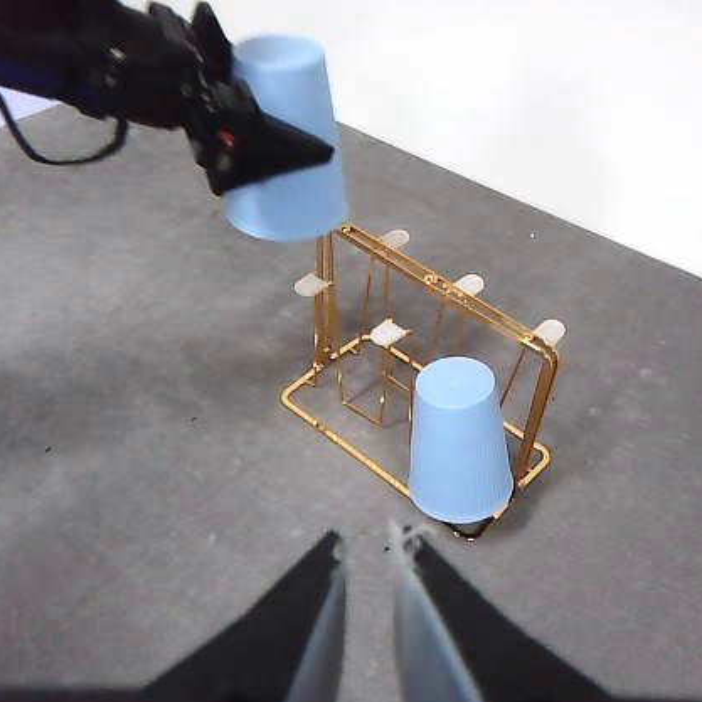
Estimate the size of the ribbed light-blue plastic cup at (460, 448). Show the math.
True size ≈ 12.7 cm
Edge pixels: (460, 357), (460, 522)
Size in the image = 522 − 357 = 165 px
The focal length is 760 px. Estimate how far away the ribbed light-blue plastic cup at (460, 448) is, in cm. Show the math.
Depth = focal length × true size / size in the image = 760 × 12.7 / 165 = 58.5 cm
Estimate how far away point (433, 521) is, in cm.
62.3
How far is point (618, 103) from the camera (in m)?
0.804
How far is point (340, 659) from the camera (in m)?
0.120
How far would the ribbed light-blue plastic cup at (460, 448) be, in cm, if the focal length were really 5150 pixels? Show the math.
Depth = focal length × true size / size in the image = 5150 × 12.7 / 165 = 396.4 cm
